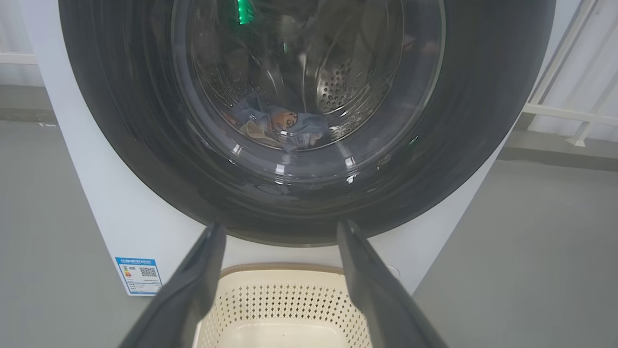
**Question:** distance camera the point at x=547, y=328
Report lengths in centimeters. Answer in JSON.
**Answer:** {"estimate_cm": 57}

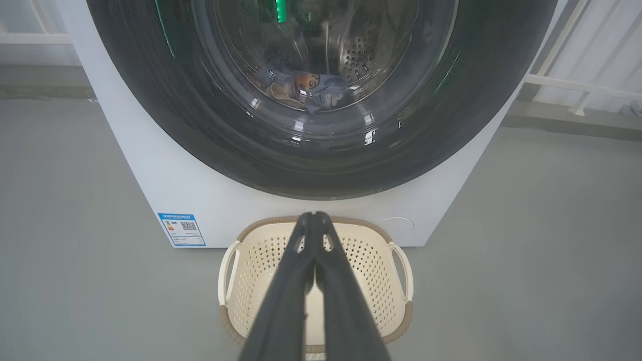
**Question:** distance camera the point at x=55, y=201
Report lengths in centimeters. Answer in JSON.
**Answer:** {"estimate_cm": 58}

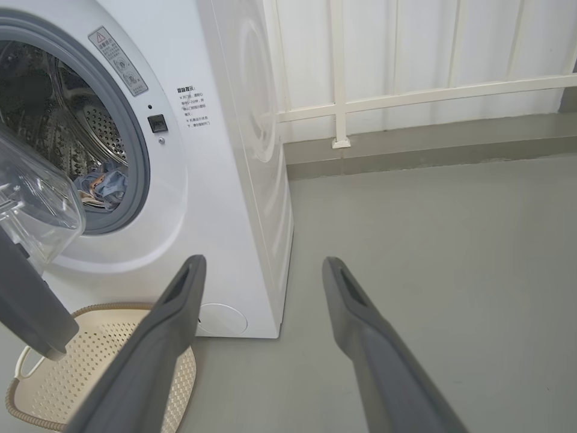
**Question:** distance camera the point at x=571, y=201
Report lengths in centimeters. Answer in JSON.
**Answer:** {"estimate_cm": 78}

